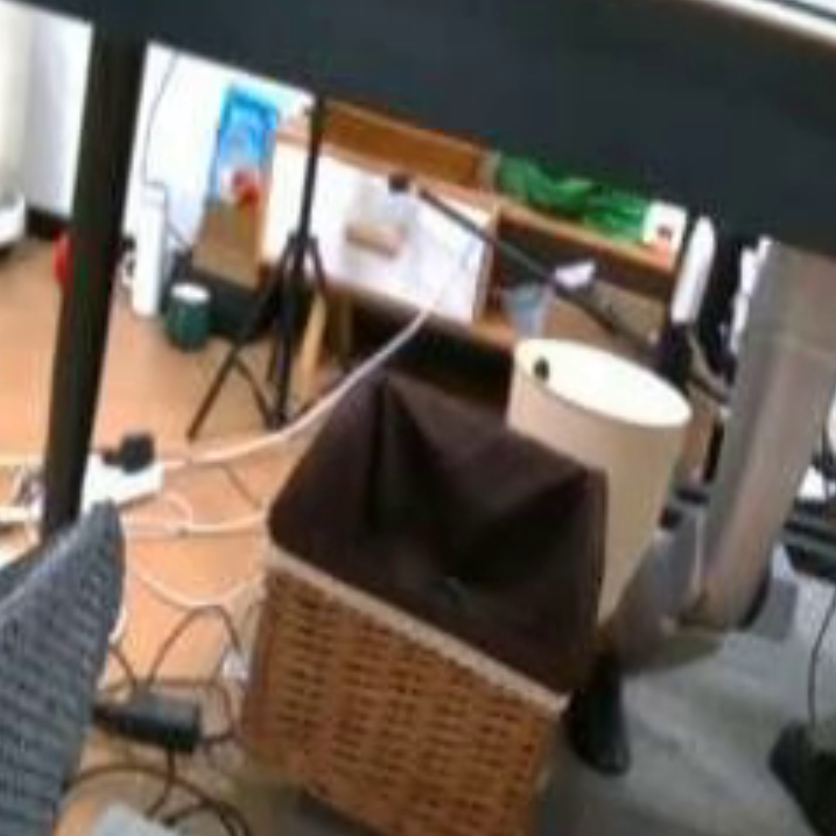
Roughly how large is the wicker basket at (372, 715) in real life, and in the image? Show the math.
Actual size: about 28.9 cm
Edges: (256, 656), (533, 798)
Size in pixels = sqrt((533 - 256)^2 + (798 - 656)^2) = 311 px
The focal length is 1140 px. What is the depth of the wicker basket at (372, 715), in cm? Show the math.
Depth = focal length * actual size / size in pixels = 1140 * 28.9 / 311 = 105.9 cm
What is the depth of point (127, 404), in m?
2.157
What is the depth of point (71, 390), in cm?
109.6
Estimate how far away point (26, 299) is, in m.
2.432
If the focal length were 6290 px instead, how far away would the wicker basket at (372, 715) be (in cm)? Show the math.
Depth = focal length * actual size / size in pixels = 6290 * 28.9 / 311 = 584.5 cm
